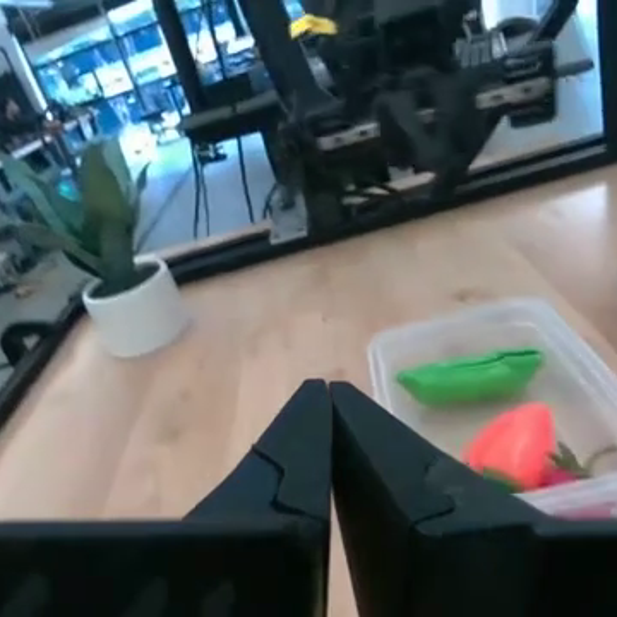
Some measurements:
How far away from the viewer does the green pod at column 473, row 377 sit?
A) 36.2 cm B) 13.0 cm C) 21.7 cm D) 7.8 cm
A
the green pod at column 473, row 377, width
A) 18.0 cm B) 2.9 cm C) 5.4 cm D) 9.8 cm
B
What is the real-world size of the green pod at column 473, row 377 at its longest?
A) 8.4 cm B) 15.4 cm
A
